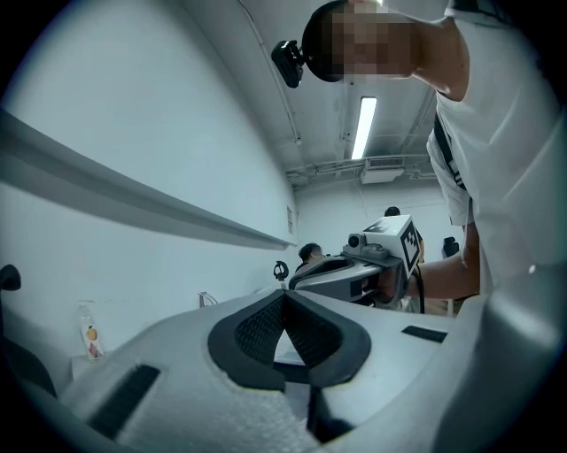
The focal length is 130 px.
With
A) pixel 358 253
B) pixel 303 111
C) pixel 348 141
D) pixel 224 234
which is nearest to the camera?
pixel 358 253

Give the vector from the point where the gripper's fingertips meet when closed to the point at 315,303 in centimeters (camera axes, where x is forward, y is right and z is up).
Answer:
(-2.6, 1.4, 0.0)

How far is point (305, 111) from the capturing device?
5.740 feet

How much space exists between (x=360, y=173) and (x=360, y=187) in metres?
0.348

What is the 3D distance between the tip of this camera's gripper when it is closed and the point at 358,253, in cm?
12.4

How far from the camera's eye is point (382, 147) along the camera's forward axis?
7.913 ft

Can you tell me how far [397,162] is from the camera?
2.243 m

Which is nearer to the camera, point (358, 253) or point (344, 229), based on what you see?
point (358, 253)

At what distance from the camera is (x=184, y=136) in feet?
1.932

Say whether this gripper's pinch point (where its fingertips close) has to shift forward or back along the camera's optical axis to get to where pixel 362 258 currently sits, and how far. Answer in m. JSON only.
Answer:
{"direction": "forward", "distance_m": 0.053}

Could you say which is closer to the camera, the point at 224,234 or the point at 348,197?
the point at 224,234

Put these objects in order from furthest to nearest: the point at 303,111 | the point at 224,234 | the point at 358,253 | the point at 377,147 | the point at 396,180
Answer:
the point at 396,180
the point at 377,147
the point at 303,111
the point at 224,234
the point at 358,253

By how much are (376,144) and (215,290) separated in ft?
12.319

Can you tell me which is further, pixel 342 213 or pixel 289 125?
pixel 342 213

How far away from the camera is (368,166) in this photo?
248.5 centimetres

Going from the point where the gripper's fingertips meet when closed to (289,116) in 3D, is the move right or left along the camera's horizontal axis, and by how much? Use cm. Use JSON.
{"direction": "right", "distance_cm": 7.0}

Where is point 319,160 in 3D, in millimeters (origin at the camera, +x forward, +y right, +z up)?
(2859, 825, 1501)

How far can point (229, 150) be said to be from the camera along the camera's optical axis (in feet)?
3.382

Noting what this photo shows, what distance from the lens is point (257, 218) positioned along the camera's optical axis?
1391 mm

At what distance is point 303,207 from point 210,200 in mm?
2916

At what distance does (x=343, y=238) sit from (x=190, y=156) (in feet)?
10.495

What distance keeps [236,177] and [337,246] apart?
9.002 feet

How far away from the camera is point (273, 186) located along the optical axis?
2021 millimetres

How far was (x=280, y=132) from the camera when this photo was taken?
1.963 metres

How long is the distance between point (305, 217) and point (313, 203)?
16.36 inches

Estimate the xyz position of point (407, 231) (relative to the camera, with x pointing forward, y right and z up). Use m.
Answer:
(0.138, 0.162, -0.008)

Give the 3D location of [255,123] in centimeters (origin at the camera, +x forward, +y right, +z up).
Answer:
(160.2, -39.1, 144.1)
